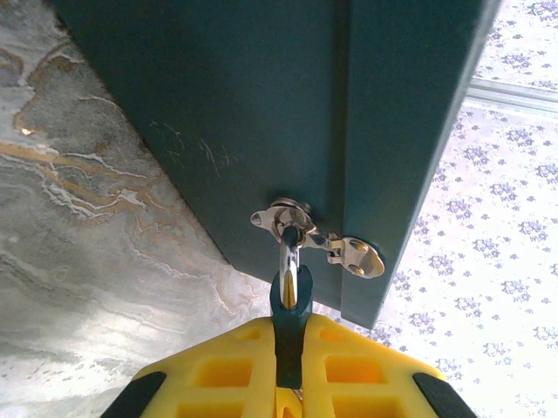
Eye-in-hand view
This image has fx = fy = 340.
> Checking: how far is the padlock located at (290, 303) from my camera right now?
Looks like 81 mm.
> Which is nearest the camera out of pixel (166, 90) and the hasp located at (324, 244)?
It's pixel (166, 90).
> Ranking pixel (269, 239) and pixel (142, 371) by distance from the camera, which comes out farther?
Pixel (269, 239) is farther.
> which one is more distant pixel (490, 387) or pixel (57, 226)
Pixel (490, 387), by depth.
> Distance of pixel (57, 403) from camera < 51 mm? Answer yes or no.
no
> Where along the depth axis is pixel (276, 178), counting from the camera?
Depth: 85 mm.
